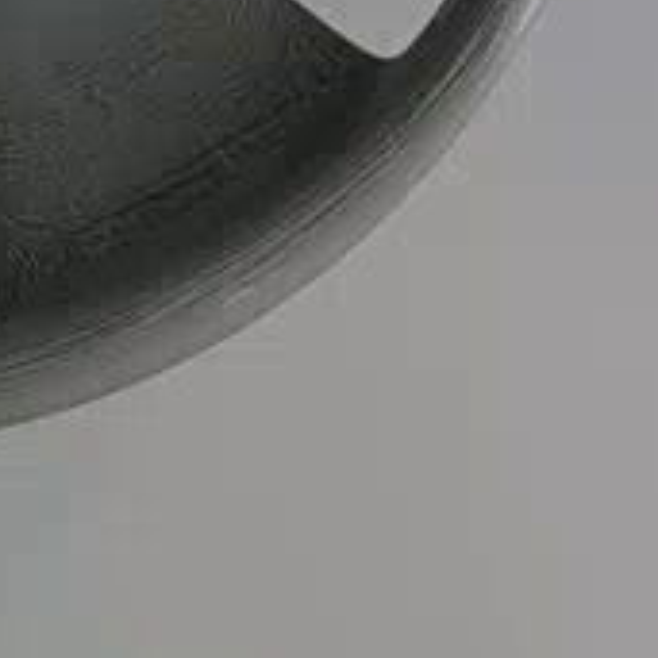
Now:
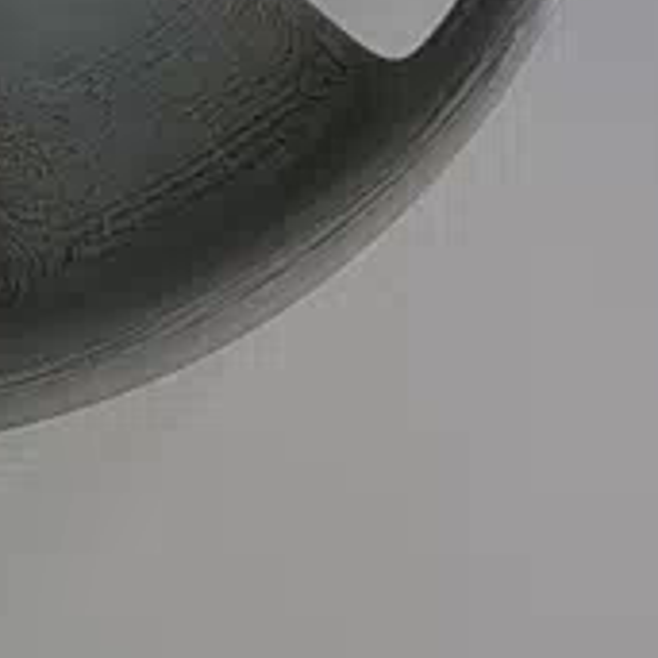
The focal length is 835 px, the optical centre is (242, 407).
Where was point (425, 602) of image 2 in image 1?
[352, 611]
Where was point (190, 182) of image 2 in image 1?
moved
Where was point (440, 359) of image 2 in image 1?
[363, 428]
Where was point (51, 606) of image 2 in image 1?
[69, 610]
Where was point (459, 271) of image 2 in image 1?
[378, 362]
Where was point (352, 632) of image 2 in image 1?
[296, 634]
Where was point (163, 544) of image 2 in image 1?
[154, 565]
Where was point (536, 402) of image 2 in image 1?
[437, 461]
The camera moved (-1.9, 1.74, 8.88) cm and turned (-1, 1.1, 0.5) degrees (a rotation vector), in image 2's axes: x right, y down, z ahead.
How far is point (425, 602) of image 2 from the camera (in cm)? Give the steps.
Same point in image 1: (352, 611)
Lens distortion: small
Without the rotation = (352, 611) rotated by (1, -1.1, -0.5) degrees = (337, 594)
Parallax in x = 337 − 425 = -88 px
Pixels from centre = 337 − 242 = 95 px
Depth = (focal length × move right − pixels from centre × move ahead) ÷ parallax = (835 × (-1.9) − 95 × 8.88) ÷ (-88) = (-1586.5 − 843.6) ÷ (-88) = -2430.1 ÷ (-88) = 27.6 cm
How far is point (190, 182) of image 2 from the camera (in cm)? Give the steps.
Same point in image 1: it moved, so can't triangulate
Depth by eye ≈ 14.4 cm
